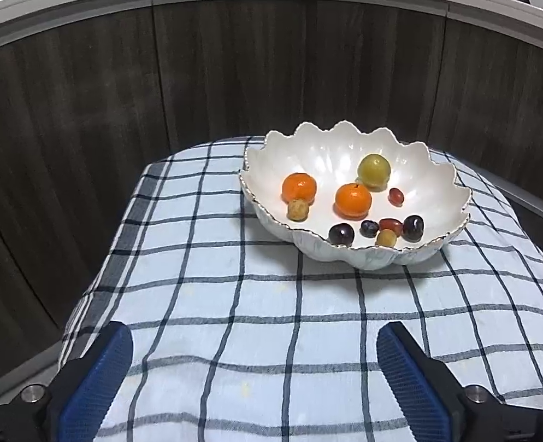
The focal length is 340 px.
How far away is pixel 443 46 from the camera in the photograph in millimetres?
583

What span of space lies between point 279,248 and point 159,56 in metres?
0.459

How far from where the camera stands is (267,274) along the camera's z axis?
0.344 metres

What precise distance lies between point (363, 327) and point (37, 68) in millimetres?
592

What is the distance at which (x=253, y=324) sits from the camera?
0.955 ft

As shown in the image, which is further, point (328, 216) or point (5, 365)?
point (5, 365)

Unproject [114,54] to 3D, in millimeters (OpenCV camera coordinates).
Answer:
(-276, -302, 504)

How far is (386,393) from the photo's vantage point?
23.3 centimetres

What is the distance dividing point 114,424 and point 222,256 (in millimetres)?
208

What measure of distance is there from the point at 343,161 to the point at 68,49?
0.491m

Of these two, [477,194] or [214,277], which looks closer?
[214,277]

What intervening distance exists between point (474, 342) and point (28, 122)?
68.8 centimetres

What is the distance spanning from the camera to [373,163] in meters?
0.442

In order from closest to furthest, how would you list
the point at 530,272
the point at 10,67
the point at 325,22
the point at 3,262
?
the point at 530,272 < the point at 10,67 < the point at 3,262 < the point at 325,22

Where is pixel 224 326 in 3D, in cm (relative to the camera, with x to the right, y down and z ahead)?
(-4.1, 9.4, 28.7)

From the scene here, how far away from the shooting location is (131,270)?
33.7cm

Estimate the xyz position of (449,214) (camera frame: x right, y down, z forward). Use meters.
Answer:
(0.216, -0.009, 0.368)

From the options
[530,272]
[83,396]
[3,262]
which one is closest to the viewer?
[83,396]

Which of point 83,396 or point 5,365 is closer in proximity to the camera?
point 83,396

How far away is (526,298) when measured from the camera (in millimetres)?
297

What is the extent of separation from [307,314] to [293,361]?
5.4cm

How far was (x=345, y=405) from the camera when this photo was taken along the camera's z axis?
0.743 ft

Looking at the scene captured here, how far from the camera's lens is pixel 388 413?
218mm
